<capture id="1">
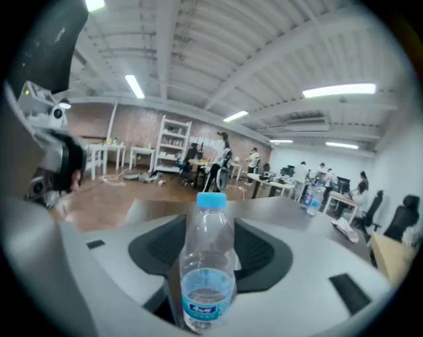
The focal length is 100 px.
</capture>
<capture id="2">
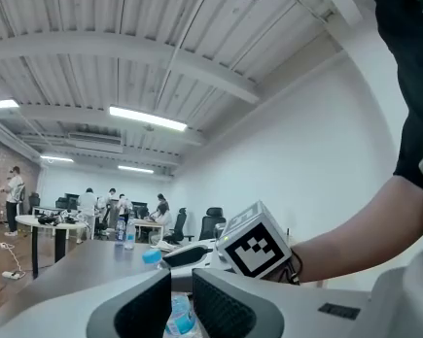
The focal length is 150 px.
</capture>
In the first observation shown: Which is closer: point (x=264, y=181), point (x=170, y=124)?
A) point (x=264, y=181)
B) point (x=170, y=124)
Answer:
A
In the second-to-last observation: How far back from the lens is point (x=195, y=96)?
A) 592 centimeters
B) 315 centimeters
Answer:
B
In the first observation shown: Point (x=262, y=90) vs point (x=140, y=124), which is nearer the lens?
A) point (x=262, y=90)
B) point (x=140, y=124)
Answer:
A
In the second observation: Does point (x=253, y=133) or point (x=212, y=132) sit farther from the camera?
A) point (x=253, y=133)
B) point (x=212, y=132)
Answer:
B
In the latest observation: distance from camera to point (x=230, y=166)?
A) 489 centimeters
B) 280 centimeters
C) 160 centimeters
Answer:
B
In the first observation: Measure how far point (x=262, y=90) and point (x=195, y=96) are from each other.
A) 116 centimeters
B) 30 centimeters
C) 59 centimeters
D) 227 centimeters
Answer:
D
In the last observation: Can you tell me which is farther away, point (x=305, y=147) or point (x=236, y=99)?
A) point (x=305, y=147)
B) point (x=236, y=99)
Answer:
B
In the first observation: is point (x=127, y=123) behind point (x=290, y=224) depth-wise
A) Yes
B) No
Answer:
A
